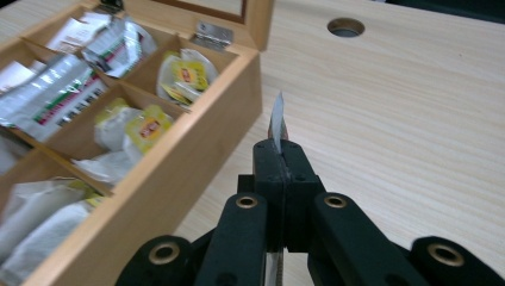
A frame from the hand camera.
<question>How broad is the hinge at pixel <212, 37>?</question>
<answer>roughly 0.8 inches</answer>
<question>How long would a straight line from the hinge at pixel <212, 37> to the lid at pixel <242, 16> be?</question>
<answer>The distance is about 1.3 inches.</answer>
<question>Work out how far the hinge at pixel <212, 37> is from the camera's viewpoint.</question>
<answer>Close to 8.9 inches.</answer>
